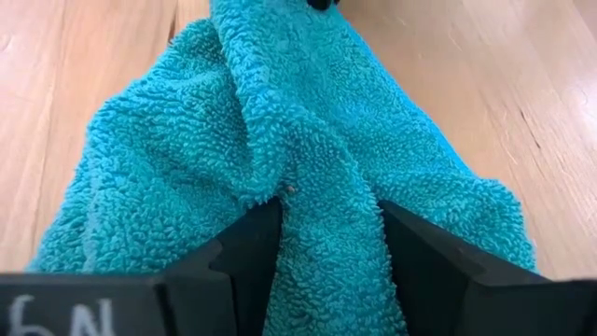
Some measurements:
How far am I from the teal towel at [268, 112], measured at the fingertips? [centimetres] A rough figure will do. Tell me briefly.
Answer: Roughly 4 centimetres.
